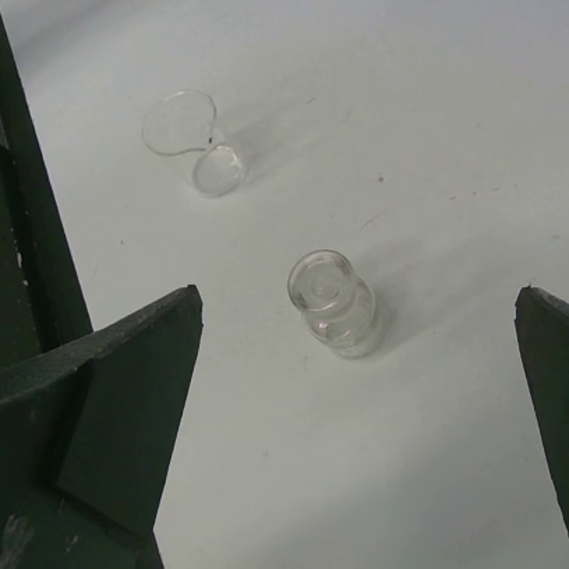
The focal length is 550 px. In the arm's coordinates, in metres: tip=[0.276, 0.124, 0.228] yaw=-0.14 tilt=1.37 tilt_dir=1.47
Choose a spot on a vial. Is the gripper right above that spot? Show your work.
Vial: pixel (335, 303)
Going straight down, the gripper lands at: (419, 422)
Offset right in the image ≈ -0.035 m
Offset up in the image ≈ 0.050 m
Image right, in the arm's axes = (cos(yaw), sin(yaw)) = (cos(-0.14), sin(-0.14)) = (0.990, -0.140)
Image up, in the arm's axes = (-sin(yaw), cos(yaw)) = (0.140, 0.990)
Move = offset right · image right + offset up · image up = -0.035 · (0.990, -0.140) + 0.050 · (0.140, 0.990) = (-0.028, 0.054) m
Target = tip + move = (0.276, 0.124) + (-0.028, 0.054) = (0.248, 0.178) m
Distance to move = √((-0.028)² + 0.054²) = 0.061 m
Lined up (within 0.02 m)? 0.061 ≥ 0.02, so no
